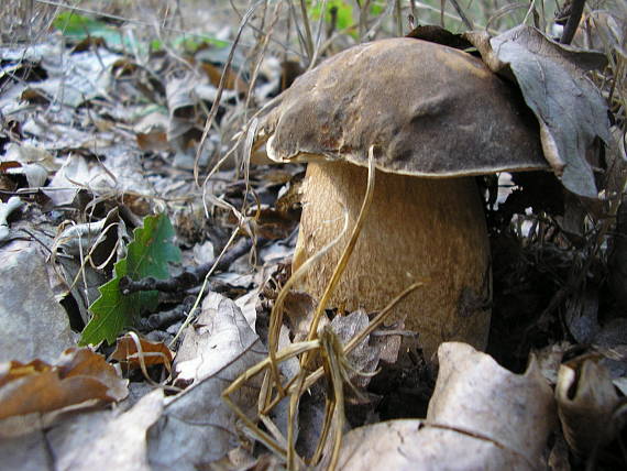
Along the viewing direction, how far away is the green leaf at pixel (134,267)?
0.317 m
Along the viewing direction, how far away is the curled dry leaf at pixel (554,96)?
0.260 m
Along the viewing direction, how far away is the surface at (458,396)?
0.234 m
